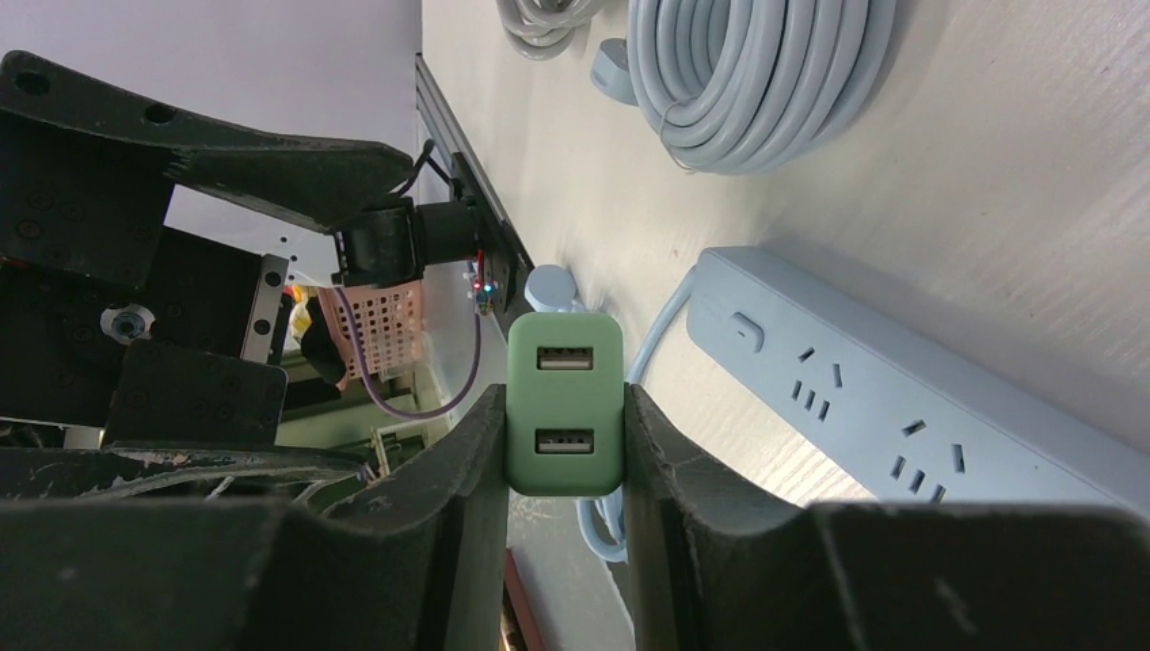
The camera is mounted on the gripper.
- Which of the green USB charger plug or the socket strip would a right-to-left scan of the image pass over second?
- the green USB charger plug
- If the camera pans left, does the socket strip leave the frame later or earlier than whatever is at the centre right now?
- earlier
